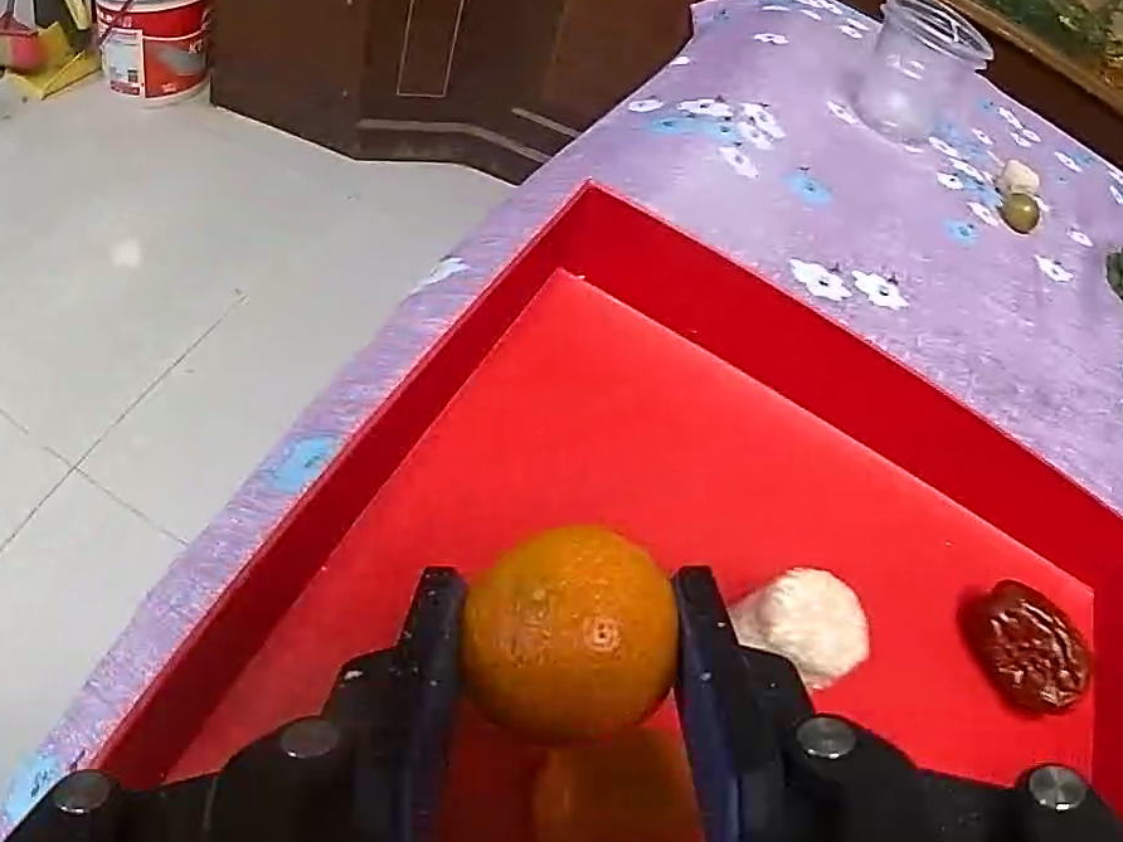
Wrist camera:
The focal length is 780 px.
The width across the dull orange mandarin at (568, 628) works out to 3.1 centimeters.
The dull orange mandarin at (568, 628) has a depth from the camera of 10.2 centimeters.
